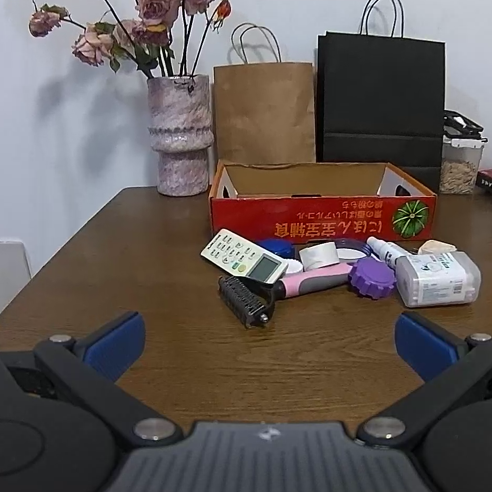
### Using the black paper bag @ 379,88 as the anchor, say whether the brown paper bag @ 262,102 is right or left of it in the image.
left

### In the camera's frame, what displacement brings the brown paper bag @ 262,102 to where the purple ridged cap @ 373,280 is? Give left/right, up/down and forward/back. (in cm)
right by 12.9 centimetres / down by 30.3 centimetres / back by 36.2 centimetres

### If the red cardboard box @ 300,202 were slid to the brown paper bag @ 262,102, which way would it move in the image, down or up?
up

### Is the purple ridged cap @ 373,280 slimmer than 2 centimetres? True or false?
false

